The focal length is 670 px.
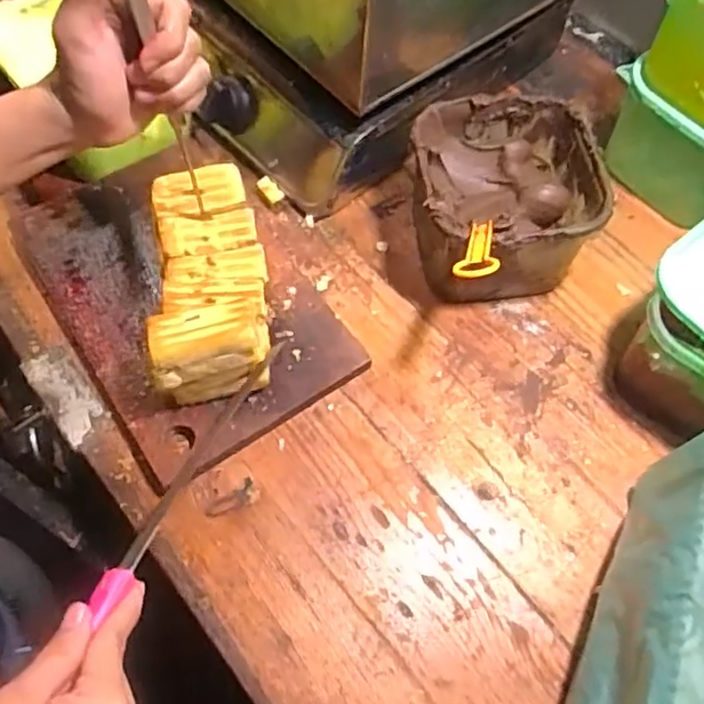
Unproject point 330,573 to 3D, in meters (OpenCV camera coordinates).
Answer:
(-0.015, 0.160, 0.485)

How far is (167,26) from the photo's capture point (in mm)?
385

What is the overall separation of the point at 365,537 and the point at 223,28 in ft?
1.581

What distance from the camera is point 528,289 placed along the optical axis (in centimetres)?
59.2

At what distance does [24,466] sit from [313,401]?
27.8 centimetres

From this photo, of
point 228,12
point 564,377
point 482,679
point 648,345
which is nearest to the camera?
point 482,679

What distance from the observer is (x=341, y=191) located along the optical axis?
0.642m

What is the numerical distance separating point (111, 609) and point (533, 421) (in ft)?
1.119

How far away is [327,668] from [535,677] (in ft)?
0.463

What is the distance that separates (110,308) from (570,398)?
0.394 metres

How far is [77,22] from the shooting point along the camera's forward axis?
357mm

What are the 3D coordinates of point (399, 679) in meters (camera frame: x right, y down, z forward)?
(0.032, 0.222, 0.455)

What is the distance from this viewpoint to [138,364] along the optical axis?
54.5 cm

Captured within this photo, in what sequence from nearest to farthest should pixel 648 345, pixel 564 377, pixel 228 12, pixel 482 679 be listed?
pixel 482 679, pixel 648 345, pixel 564 377, pixel 228 12

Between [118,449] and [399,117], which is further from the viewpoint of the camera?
[399,117]

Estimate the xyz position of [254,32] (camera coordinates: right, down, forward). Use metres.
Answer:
(-0.090, -0.295, 0.620)

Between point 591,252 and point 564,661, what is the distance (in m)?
0.359

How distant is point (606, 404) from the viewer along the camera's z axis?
557 millimetres

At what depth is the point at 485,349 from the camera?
0.578 m

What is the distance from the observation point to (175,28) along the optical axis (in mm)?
383

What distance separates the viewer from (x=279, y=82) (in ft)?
2.066

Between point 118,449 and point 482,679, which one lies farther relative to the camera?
point 118,449

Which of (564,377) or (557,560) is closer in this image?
(557,560)
